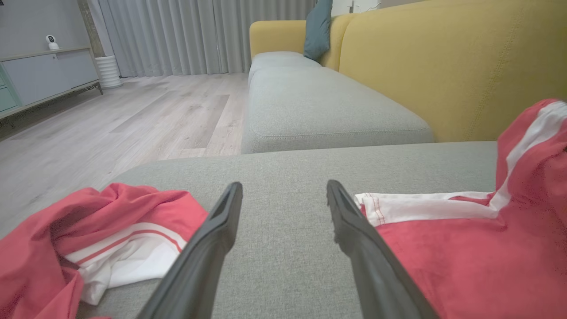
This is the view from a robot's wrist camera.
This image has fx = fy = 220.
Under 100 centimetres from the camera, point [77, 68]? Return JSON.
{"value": false}
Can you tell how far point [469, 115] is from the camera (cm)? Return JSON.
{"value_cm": 56.6}
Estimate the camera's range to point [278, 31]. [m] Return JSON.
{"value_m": 2.424}
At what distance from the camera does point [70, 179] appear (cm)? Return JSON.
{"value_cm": 99.2}
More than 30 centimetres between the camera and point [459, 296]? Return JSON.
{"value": false}
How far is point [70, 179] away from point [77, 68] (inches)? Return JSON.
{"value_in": 71.0}
